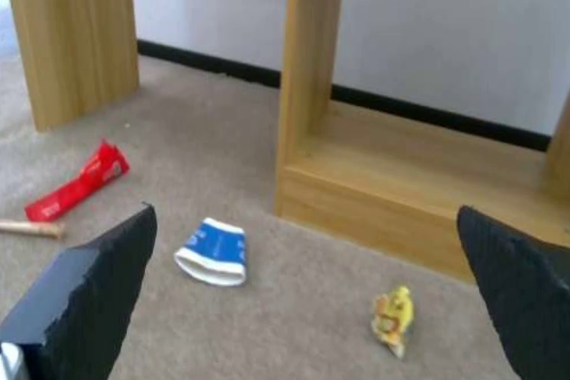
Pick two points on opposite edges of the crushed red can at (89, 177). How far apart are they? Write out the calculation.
Actual size ≈ 20.6 cm
Endpoints: (39, 220), (120, 152)
Size in the image = √((120 − 39)² + (220 − 152)²) = 106 px
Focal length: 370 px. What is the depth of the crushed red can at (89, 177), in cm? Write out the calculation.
Distance = focal length × actual size / size in the image = 370 × 20.6 / 106 = 71.9 cm
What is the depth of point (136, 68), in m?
1.241
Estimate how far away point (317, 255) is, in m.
0.683
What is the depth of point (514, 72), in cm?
107.5
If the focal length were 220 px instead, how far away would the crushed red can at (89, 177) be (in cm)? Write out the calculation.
Distance = focal length × actual size / size in the image = 220 × 20.6 / 106 = 42.8 cm
